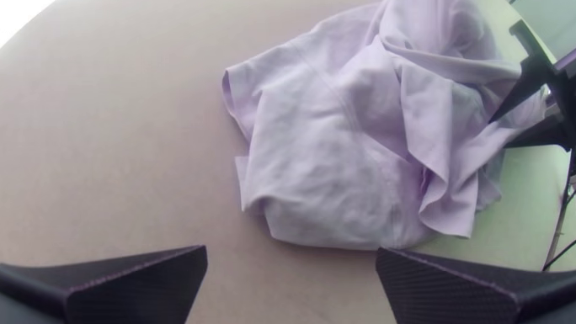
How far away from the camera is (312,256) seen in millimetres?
224

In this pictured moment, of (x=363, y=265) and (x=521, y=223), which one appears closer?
(x=363, y=265)

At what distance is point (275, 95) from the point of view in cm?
22.7

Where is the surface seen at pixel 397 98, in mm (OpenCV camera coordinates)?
(92, -54, 229)

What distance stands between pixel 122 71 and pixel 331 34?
22.6 cm

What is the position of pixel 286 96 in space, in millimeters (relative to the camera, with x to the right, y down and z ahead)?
(-1, -53, 229)

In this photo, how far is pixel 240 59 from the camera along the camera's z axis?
0.902ft

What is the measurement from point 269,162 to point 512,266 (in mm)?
307

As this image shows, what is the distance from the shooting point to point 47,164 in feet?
0.682

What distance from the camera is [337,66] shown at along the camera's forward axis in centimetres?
26.6

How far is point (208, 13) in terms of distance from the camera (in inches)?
11.46

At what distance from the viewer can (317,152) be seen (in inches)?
8.40

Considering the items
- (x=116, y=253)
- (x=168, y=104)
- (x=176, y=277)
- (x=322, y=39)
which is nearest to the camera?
(x=176, y=277)

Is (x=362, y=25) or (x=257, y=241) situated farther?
(x=362, y=25)

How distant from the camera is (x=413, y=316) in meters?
0.076

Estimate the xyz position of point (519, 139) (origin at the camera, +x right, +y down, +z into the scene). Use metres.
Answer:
(0.236, -0.028, 0.228)

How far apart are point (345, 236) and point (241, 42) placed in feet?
0.707

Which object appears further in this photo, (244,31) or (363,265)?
(244,31)

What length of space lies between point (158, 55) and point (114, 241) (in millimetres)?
184

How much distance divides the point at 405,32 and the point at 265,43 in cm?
14.8

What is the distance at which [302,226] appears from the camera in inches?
7.97

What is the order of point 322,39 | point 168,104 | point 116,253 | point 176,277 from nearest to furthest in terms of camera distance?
point 176,277, point 116,253, point 168,104, point 322,39

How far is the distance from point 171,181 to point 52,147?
0.450 feet
